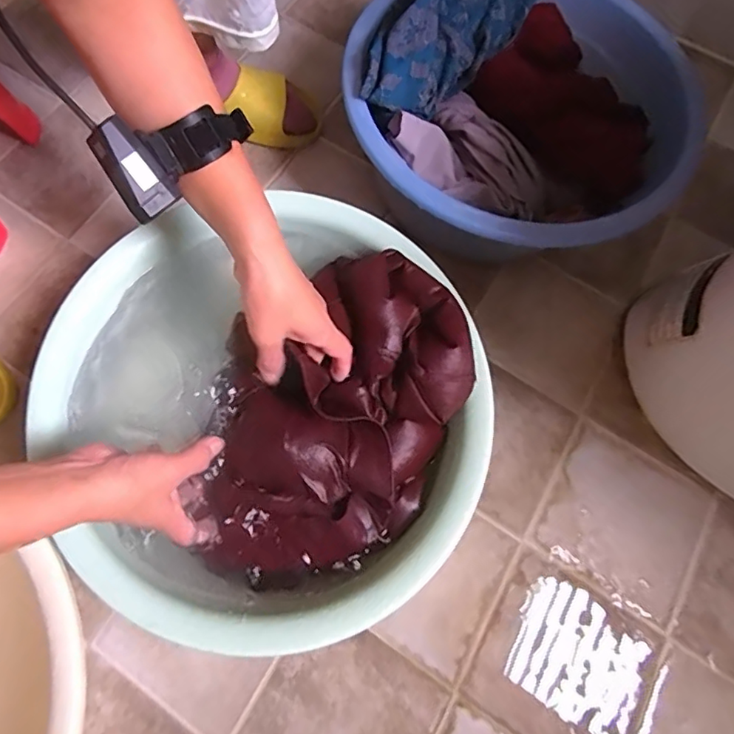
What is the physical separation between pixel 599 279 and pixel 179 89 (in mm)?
544

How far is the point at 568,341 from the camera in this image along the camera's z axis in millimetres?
666

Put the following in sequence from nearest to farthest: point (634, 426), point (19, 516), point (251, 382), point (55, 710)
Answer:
point (19, 516), point (55, 710), point (251, 382), point (634, 426)

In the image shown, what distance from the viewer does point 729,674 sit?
1.943 feet

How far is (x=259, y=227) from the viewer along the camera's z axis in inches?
15.21

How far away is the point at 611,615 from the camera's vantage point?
592mm

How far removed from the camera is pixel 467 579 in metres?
0.585

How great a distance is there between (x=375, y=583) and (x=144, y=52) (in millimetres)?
419

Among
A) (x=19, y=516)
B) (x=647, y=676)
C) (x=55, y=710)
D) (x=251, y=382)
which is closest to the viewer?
(x=19, y=516)

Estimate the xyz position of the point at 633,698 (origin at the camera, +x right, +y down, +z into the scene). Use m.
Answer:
(0.238, 0.294, 0.577)

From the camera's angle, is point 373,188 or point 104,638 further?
point 373,188

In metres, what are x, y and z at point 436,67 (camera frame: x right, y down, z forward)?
(0.070, -0.305, 0.532)

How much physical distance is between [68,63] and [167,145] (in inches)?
18.90

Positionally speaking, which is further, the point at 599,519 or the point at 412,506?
the point at 599,519

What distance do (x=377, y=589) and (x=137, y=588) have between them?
0.595 feet

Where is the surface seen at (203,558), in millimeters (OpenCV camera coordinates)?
(-141, 159, 484)

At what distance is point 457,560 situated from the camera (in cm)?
58.8

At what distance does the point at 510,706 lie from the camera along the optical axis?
552mm

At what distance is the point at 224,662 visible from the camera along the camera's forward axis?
54.5 centimetres

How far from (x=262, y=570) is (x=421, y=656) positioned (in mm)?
190

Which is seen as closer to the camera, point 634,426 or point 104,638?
point 104,638

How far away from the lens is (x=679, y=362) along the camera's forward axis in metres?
0.612

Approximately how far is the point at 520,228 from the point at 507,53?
0.220 meters
